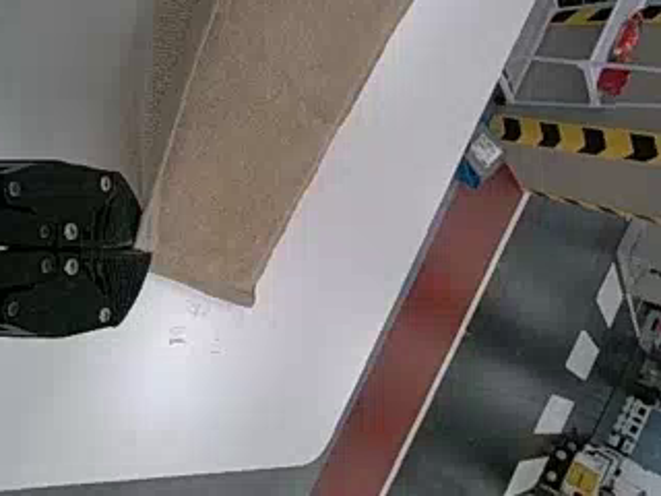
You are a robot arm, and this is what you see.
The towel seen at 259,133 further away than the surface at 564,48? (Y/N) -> N
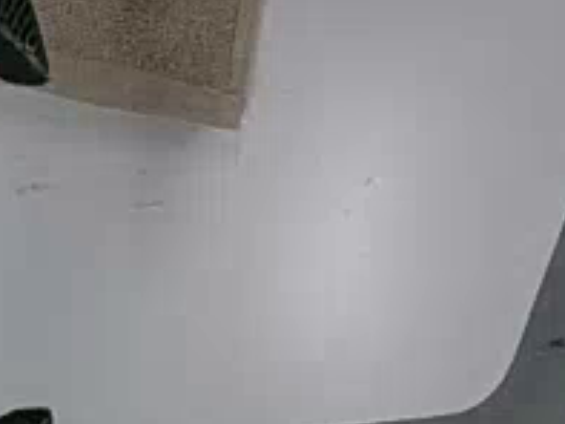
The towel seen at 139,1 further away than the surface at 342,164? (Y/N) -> N
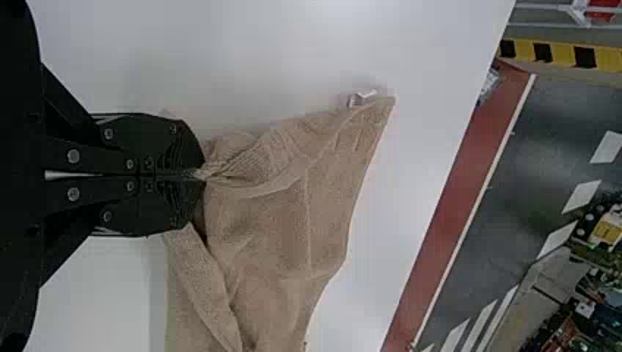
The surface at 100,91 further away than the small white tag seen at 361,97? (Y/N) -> N
